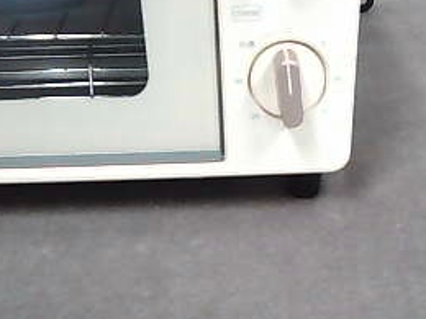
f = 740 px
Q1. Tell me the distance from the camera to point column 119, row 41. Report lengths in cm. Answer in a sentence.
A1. Looking through the camera, point column 119, row 41 is about 35.3 cm away.

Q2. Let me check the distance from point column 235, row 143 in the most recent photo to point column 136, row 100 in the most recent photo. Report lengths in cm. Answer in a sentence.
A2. Point column 235, row 143 in the most recent photo and point column 136, row 100 in the most recent photo sit about 5.2 cm from each other.

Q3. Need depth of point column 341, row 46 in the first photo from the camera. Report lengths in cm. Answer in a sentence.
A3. The depth of point column 341, row 46 in the first photo is 35.2 cm.

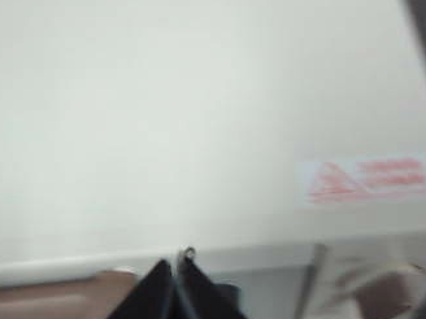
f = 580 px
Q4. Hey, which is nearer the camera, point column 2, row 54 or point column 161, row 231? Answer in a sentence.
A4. For point column 2, row 54 versus point column 161, row 231, closer to the camera is point column 161, row 231.

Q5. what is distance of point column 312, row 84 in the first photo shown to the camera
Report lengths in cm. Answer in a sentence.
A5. The z-distance from the camera to point column 312, row 84 in the first photo shown is 36.0 cm.

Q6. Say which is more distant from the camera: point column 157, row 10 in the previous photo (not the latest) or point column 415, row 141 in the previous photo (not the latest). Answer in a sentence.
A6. Of point column 157, row 10 in the previous photo (not the latest) and point column 415, row 141 in the previous photo (not the latest), the more distant from the viewpoint is point column 415, row 141 in the previous photo (not the latest).

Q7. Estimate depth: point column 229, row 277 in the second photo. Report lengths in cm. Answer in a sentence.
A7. Judging by eye, point column 229, row 277 in the second photo is 26.8 cm from the camera.

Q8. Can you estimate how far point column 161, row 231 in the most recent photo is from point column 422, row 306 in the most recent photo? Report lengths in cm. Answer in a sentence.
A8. The distance from point column 422, row 306 in the most recent photo to point column 161, row 231 in the most recent photo is 26.8 cm.

